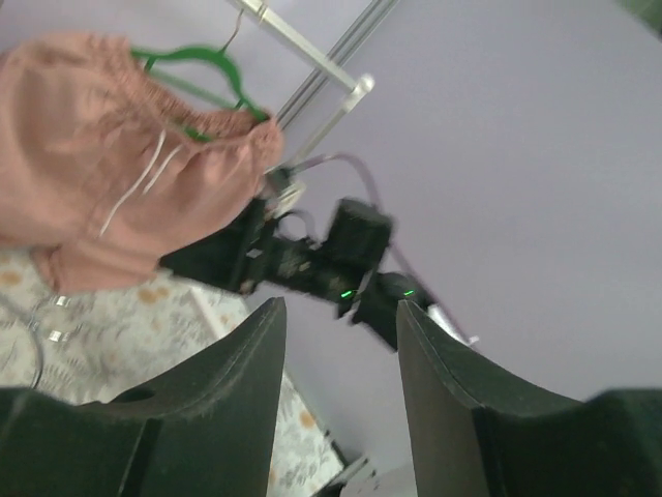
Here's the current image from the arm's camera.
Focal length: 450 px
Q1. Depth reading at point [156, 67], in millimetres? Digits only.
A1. 574

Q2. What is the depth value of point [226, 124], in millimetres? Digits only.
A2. 681

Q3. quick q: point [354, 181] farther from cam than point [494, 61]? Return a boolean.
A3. true

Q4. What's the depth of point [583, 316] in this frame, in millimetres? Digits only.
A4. 771

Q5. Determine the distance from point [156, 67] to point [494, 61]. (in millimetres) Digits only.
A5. 625

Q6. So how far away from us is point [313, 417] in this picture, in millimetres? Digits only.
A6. 968

